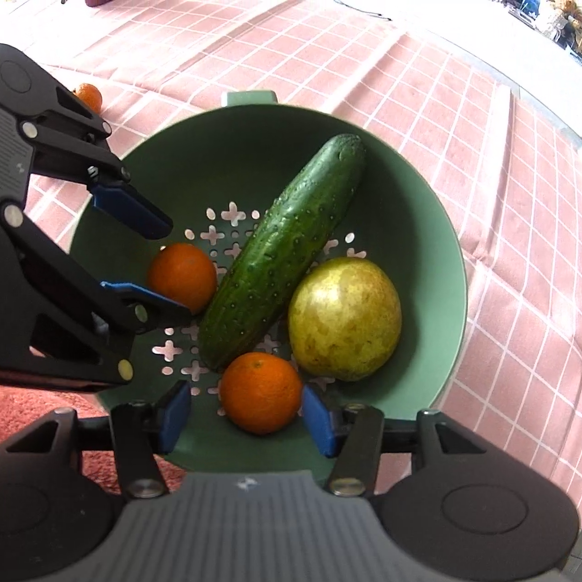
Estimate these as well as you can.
Quick one: the pink checked cloth at (533, 215) or the cucumber at (253, 294), which is farther out from the camera?
Answer: It's the pink checked cloth.
How wide is the cucumber at (253, 294) where the fingers would close on it?
Answer: Roughly 3.5 centimeters.
Guess how far the yellow fruit at (345, 318) is from the lens.
Answer: 15.8 centimeters or so.
